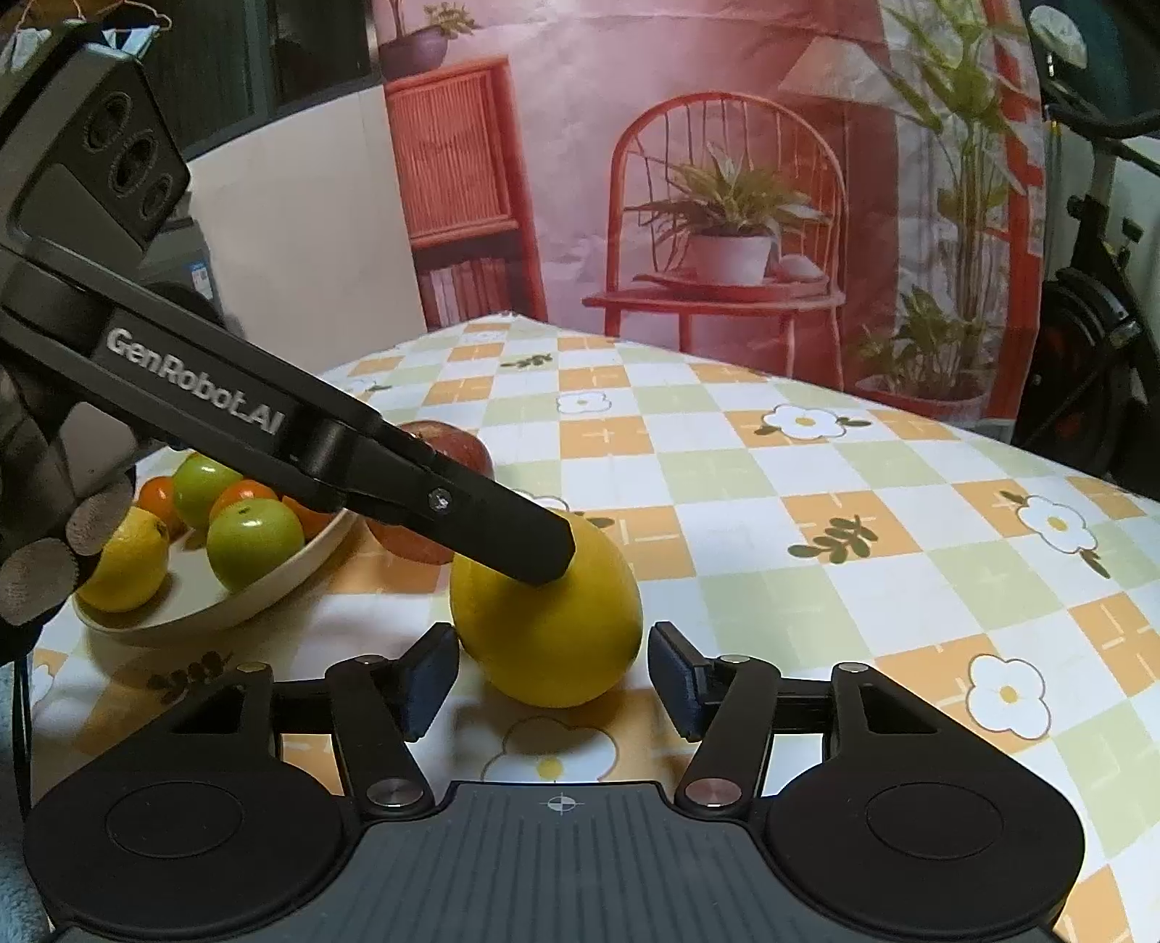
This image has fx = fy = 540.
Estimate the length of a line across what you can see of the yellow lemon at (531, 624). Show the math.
True span ≈ 4.7 cm
Edges: (466, 650), (636, 584)
Span in pixels = √((636 - 466)² + (650 - 584)²) = 182 px
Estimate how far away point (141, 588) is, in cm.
21.0
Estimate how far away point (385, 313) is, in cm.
114.4
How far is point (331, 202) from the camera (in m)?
1.008
